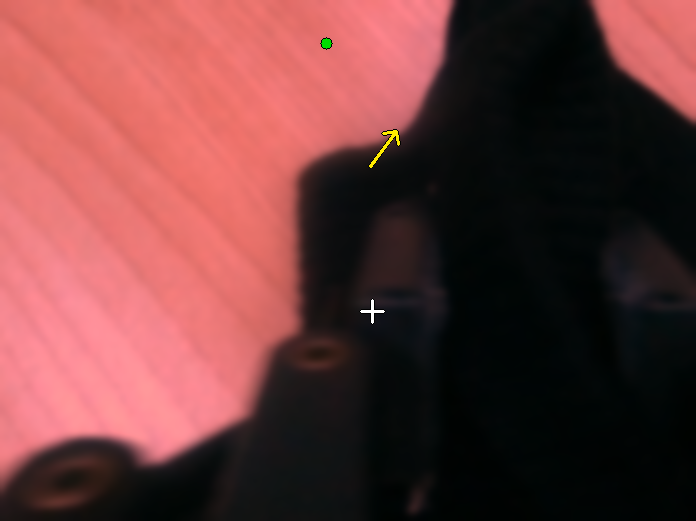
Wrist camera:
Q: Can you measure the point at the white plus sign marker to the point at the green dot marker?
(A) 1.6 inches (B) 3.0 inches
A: B
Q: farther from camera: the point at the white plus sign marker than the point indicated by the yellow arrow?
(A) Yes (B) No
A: B
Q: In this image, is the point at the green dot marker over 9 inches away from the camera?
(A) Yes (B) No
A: B
